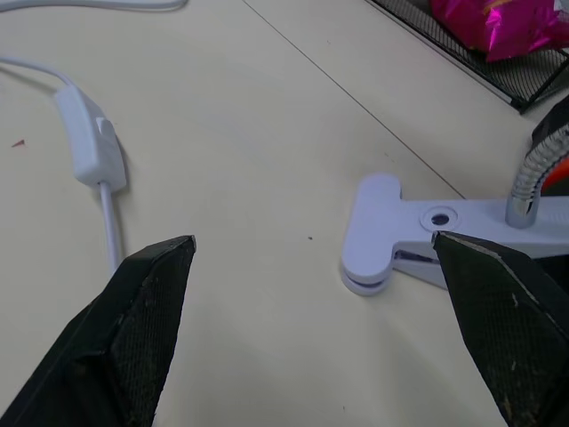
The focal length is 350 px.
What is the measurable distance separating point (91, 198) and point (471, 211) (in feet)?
0.647

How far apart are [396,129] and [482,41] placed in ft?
0.638

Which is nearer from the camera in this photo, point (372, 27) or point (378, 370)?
point (378, 370)

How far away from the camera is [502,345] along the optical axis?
70mm

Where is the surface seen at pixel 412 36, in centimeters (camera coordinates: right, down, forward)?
(14.9, -20.5, 39.8)

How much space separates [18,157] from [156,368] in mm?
174

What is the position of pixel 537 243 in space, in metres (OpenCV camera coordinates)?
(0.115, 0.013, 0.157)

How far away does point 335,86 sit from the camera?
0.975 ft

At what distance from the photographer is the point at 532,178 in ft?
0.476

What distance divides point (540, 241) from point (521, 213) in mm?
15

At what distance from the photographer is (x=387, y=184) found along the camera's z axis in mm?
212

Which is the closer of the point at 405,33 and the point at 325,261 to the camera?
the point at 325,261

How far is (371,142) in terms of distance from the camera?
0.860ft

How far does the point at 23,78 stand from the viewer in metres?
0.217

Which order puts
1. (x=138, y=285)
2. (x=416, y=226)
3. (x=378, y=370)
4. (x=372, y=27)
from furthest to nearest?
(x=372, y=27) > (x=416, y=226) > (x=378, y=370) > (x=138, y=285)

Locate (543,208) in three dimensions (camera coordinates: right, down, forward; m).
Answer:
(0.121, -0.003, 0.161)

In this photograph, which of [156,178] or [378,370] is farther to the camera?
[156,178]

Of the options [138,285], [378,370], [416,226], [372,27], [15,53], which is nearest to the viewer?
[138,285]

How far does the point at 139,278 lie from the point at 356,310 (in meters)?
0.130

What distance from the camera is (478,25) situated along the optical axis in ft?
1.220

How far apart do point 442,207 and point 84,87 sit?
0.232 meters

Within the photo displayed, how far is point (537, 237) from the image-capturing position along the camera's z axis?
0.158 meters

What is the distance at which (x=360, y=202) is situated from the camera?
0.207 m
